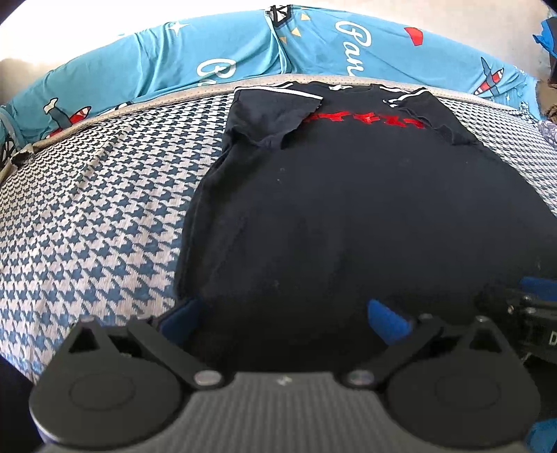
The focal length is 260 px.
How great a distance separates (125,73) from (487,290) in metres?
0.649

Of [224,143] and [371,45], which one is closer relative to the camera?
[224,143]

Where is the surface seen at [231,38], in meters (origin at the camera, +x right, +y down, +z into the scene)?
(-0.103, -0.394, 0.387)

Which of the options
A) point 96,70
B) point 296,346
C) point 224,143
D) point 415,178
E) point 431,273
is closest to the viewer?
point 296,346

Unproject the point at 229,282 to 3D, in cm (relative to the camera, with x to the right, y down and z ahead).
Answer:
(-3.4, 2.7, 15.7)

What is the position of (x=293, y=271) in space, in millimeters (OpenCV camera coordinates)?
(6, 20, 163)

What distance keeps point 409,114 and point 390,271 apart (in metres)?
0.315

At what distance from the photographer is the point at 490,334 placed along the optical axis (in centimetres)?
6.7

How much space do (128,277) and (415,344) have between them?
0.186 m

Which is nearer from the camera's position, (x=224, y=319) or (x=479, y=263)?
(x=224, y=319)

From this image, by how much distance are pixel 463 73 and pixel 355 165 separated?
60.4cm

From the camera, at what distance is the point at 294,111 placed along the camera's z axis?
12.27 inches

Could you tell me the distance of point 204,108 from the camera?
0.366 metres

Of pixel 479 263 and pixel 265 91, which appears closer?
pixel 479 263

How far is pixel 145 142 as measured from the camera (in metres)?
0.308

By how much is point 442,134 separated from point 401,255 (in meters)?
0.263

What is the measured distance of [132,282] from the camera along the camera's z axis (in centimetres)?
16.4

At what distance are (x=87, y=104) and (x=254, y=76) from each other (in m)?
0.371

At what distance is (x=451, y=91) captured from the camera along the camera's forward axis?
48.0cm

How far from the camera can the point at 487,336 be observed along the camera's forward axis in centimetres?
6.9

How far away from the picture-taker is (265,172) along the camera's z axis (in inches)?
9.39

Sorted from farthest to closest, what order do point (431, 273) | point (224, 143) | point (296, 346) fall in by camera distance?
point (224, 143)
point (431, 273)
point (296, 346)

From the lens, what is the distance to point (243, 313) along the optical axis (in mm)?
144
